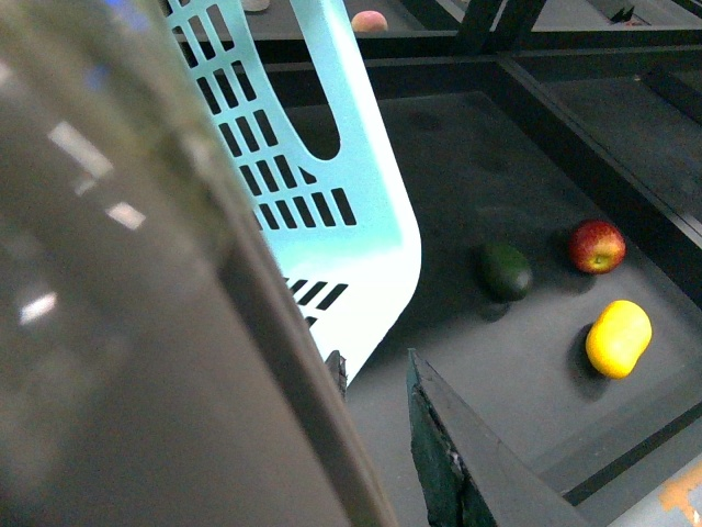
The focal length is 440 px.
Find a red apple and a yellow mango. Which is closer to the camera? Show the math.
Red apple: at (596, 244), depth ~ 62.0 cm
Yellow mango: at (618, 338), depth ~ 54.0 cm
Comparison: 54.0 < 62.0
Answer: yellow mango
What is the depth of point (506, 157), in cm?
79.5
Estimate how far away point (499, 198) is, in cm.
71.6
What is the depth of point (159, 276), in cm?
13.4
